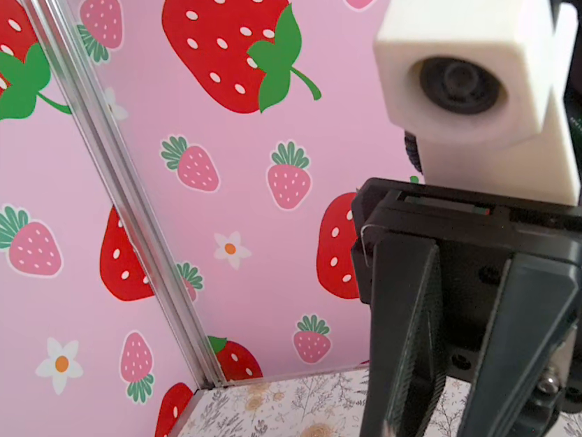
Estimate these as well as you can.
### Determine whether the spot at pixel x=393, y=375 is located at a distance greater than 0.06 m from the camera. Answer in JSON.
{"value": true}

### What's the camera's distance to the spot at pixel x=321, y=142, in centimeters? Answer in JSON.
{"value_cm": 67.4}

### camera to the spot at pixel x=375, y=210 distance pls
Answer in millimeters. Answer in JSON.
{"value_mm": 161}

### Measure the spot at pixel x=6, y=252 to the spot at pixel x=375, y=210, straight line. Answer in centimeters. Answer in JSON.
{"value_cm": 57.6}

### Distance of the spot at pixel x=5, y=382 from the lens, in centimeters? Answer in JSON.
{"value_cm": 58.7}

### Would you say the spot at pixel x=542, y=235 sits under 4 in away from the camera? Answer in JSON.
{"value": false}

